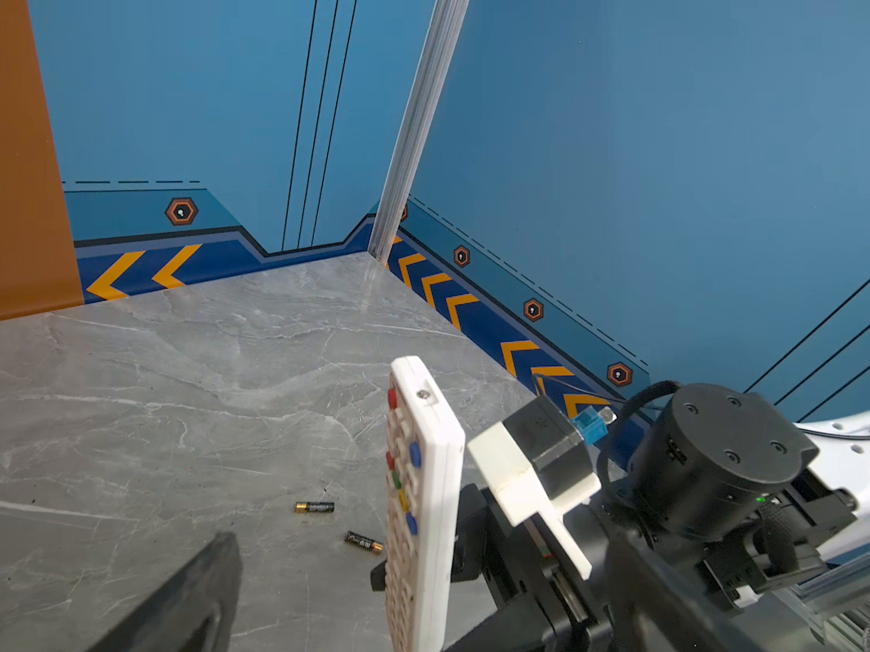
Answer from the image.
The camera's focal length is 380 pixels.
Input: First claim: the battery at pixel 354,537 is not nearer the camera than the remote at pixel 425,437. Second claim: the remote at pixel 425,437 is not nearer the camera than the battery at pixel 354,537. Which is mistaken, the second claim or the first claim?
Output: The second claim
Input: With a gradient filter shading the lower part of the frame, which of the battery at pixel 354,537 or the remote at pixel 425,437 receives heavier shading?
Output: The battery
Input: Scanning the image from left to right, would you reach the battery at pixel 354,537 before or after the gripper?
Output: Before
Input: If you scatter-plot the objects' pixel coordinates on matplotlib's default y-up axes without inverting them, which of the battery at pixel 354,537 or the remote at pixel 425,437 is plotted higher?
Output: The battery
